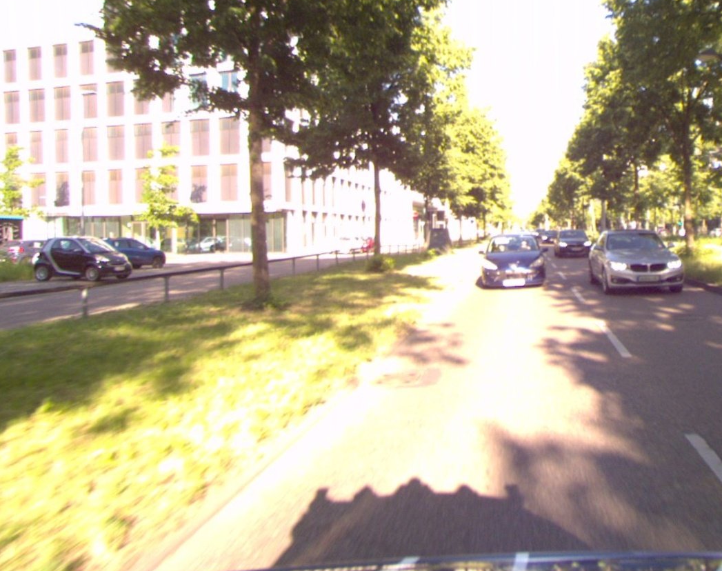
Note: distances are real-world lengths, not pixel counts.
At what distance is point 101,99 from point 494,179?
103 feet

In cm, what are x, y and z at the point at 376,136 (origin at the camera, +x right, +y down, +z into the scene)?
(77, -528, 2240)

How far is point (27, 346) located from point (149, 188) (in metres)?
36.4

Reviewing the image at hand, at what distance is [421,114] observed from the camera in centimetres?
2281

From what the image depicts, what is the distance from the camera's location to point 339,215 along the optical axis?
6154 centimetres

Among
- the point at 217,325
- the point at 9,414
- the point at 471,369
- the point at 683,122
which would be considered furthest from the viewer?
the point at 683,122

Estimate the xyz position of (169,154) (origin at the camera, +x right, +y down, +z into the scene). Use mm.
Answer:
(-11455, -8594, 44730)

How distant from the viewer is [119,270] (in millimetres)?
24903

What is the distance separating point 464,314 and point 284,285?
23.7 ft

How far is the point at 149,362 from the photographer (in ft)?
28.3

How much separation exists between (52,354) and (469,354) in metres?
5.24

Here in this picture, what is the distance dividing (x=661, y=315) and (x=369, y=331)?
5.37 meters

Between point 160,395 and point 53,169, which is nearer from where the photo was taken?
point 160,395

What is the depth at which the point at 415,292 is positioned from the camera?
1618cm

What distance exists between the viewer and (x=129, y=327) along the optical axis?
11.5 meters

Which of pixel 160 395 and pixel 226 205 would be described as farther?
pixel 226 205

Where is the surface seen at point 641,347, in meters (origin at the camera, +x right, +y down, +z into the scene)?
(3.97, 0.90, 8.23)

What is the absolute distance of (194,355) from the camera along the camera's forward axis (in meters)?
9.11

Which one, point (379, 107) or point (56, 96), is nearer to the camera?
point (379, 107)

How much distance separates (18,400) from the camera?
7.12 meters

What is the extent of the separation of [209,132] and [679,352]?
4695 cm

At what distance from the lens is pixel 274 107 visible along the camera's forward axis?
496 inches

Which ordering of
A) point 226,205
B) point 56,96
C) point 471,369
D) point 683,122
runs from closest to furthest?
1. point 471,369
2. point 683,122
3. point 226,205
4. point 56,96
